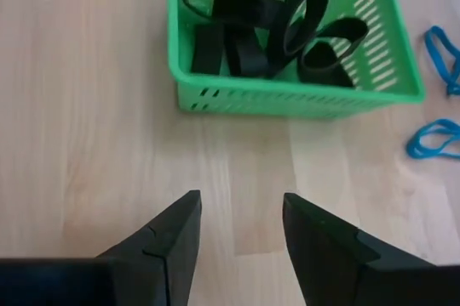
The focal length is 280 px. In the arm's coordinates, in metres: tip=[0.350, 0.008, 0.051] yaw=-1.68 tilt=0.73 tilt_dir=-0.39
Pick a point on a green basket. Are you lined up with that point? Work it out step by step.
Green basket: pixel (285, 89)
Going straight down, the gripper lands at: (212, 217)
Offset right in the picture ~ 0.022 m
Offset up in the picture ~ 0.055 m
Picture right, in the arm's axes = (cos(yaw), sin(yaw)) = (cos(-1.68), sin(-1.68)) = (-0.109, -0.994)
Picture up, in the arm's axes = (-sin(yaw), cos(yaw)) = (0.994, -0.109)
Move = offset right * picture right + offset up * picture up = 0.022 * (-0.109, -0.994) + 0.055 * (0.994, -0.109) = (0.052, -0.028) m
Target = tip + move = (0.350, 0.008) + (0.052, -0.028) = (0.402, -0.020) m
Distance to move = sqrt(0.052**2 + (-0.028)**2) = 0.059 m
Lined up (within 0.02 m)? 0.059 >= 0.02, so no
